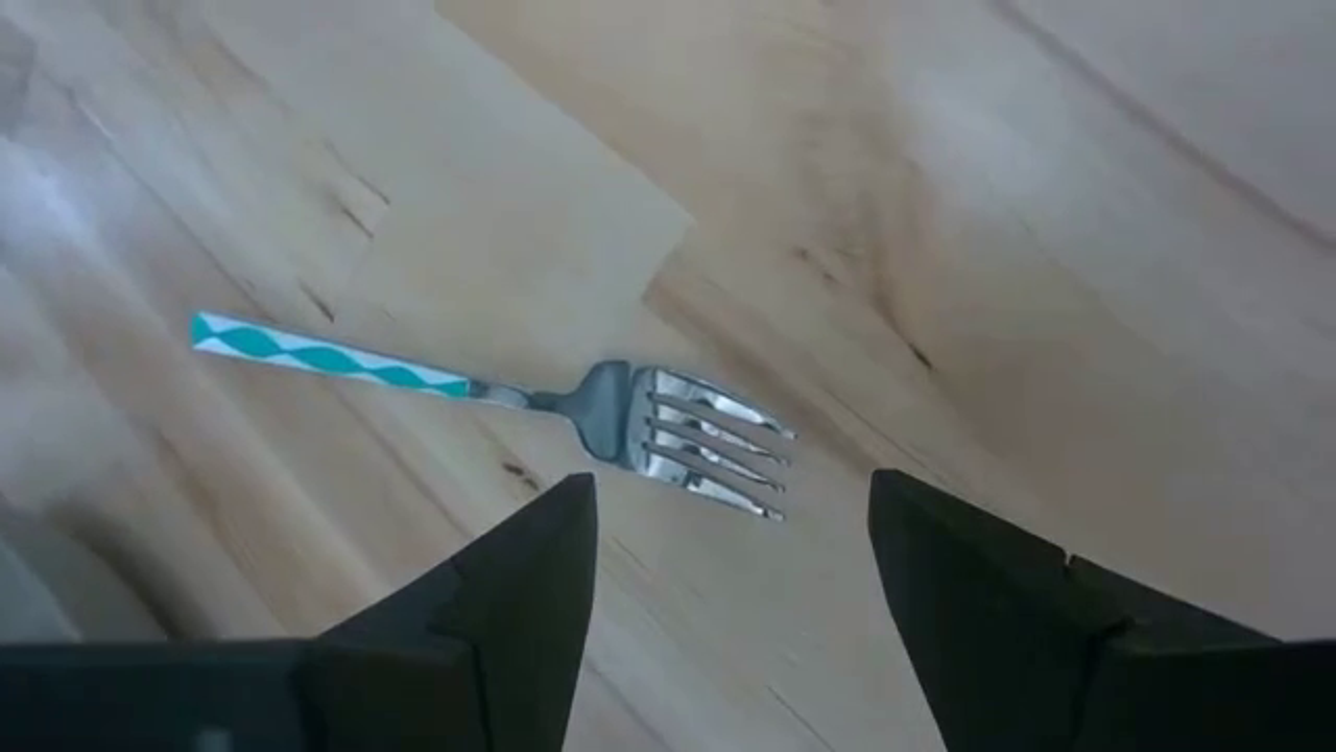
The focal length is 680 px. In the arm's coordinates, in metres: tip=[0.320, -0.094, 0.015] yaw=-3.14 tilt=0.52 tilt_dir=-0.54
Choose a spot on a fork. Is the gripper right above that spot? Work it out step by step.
Fork: at (664, 427)
Going straight down, the gripper lands at: (782, 464)
Gap right in the image ~ -0.025 m
Gap up in the image ~ 0.006 m
Image right, in the arm's axes = (cos(yaw), sin(yaw)) = (cos(-3.14), sin(-3.14)) = (-1.000, -0.002)
Image up, in the arm's axes = (-sin(yaw), cos(yaw)) = (0.002, -1.000)
Move = gap right * image right + gap up * image up = -0.025 * (-1.000, -0.002) + 0.006 * (0.002, -1.000) = (0.025, -0.006) m
Goal = tip + move = (0.320, -0.094) + (0.025, -0.006) = (0.345, -0.100) m
Distance to move = sqrt(0.025**2 + (-0.006)**2) = 0.026 m
Lined up (within 0.02 m)? 0.026 >= 0.02, so no
